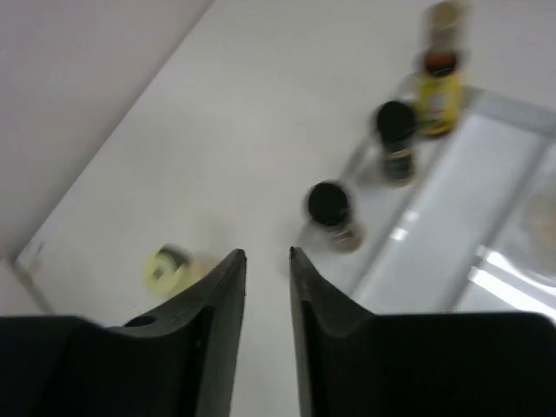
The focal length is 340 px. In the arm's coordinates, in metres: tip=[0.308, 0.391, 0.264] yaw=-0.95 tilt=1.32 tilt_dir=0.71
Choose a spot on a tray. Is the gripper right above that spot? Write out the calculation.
Tray: at (431, 228)
Spot straight below the gripper: (350, 319)
Gap right in the image ≈ 0.092 m
Gap up in the image ≈ 0.086 m
Image right, in the arm's axes = (cos(yaw), sin(yaw)) = (cos(-0.95), sin(-0.95)) = (0.582, -0.813)
Image up, in the arm's axes = (-sin(yaw), cos(yaw)) = (0.813, 0.582)
Move = gap right × image right + gap up × image up = 0.092 × (0.582, -0.813) + 0.086 × (0.813, 0.582) = (0.123, -0.025) m
Goal = tip + move = (0.308, 0.391) + (0.123, -0.025) = (0.431, 0.366) m
Distance to move = √(0.123² + (-0.025)²) = 0.126 m
Lined up (within 0.02 m)? 0.126 ≥ 0.02, so no
